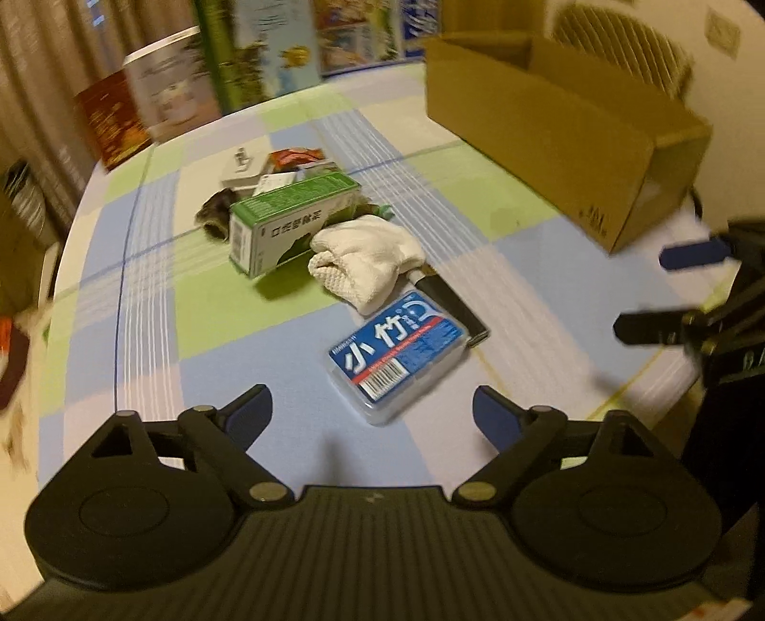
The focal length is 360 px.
The physical length of the blue label at (394, 346) comes to roughly 7.6 cm.
The camera is separated from the blue label at (394, 346) by 22.3 cm.
